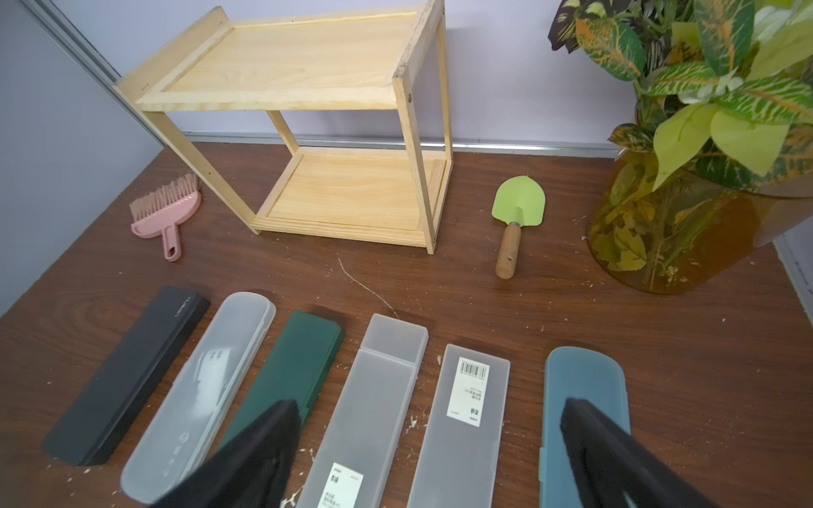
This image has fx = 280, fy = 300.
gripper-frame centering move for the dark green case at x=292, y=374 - 151 mm left, then 179 mm down
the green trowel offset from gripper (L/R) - 146 mm right
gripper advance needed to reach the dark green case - 177 mm
